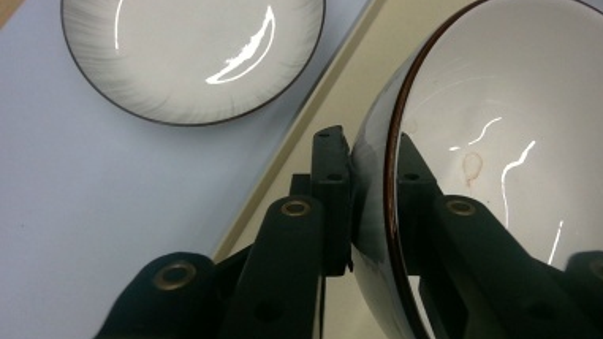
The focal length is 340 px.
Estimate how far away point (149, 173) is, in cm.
25.1
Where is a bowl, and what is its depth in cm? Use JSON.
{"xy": [524, 99], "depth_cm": 12.1}
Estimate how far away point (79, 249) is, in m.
0.24
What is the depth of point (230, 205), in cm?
25.0
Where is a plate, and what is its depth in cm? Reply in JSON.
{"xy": [189, 49], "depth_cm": 26.2}
